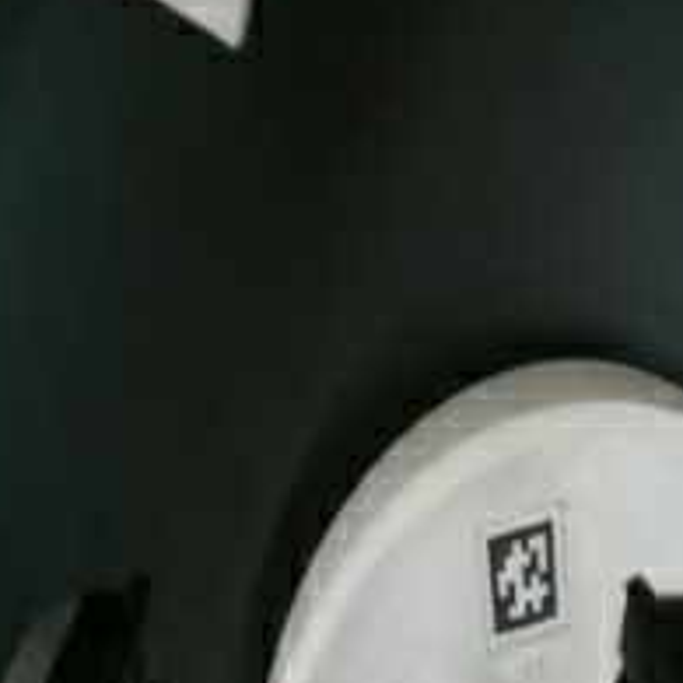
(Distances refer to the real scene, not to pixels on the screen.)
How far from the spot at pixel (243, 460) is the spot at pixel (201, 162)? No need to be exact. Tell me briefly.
Just about 5 centimetres.
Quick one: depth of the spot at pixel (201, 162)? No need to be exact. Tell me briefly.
Its depth is about 15 centimetres.
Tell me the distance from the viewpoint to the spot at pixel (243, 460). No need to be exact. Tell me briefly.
17 centimetres from the camera.
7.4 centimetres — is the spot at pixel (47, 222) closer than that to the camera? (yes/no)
no
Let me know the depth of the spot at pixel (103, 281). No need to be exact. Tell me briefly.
Its depth is about 16 centimetres.
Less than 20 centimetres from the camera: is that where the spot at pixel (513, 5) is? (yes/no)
yes
